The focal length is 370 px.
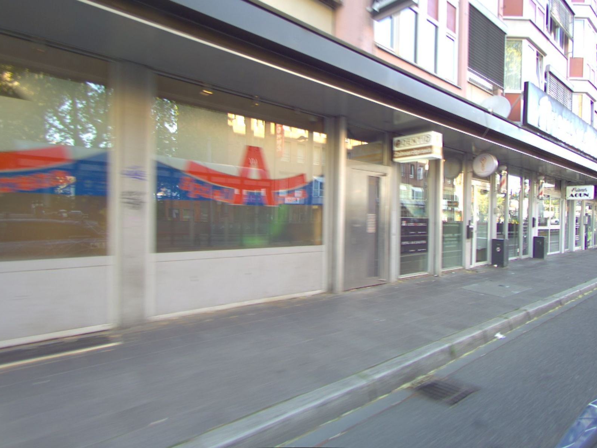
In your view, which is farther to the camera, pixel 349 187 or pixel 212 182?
pixel 349 187

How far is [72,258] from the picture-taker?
397 cm

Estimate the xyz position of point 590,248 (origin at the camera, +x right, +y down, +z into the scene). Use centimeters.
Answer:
(1319, 108, 1657)

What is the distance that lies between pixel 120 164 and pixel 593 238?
72.6ft

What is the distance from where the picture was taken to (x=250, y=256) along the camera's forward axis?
5424mm

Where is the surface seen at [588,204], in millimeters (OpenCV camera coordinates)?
(13623, -882, 17231)

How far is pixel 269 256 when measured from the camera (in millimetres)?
5629

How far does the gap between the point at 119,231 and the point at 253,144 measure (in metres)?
2.18

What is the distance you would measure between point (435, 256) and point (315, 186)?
396cm

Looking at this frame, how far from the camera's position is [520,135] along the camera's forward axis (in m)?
8.82

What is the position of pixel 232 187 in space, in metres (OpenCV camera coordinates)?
(-0.94, -0.50, 5.27)

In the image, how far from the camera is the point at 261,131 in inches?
216

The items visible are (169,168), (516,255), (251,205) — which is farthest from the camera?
(516,255)

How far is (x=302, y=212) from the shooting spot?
22.9ft

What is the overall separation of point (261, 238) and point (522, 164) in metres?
10.2

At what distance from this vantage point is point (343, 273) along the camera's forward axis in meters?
6.45

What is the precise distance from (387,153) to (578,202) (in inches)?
548

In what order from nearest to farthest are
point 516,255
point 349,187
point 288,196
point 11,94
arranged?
point 11,94 → point 288,196 → point 349,187 → point 516,255

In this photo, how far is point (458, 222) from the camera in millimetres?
9612

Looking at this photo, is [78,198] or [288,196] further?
[288,196]

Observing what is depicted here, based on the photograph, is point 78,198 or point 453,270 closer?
point 78,198

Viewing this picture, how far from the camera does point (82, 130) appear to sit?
403 cm

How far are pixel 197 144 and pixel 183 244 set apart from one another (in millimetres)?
1258
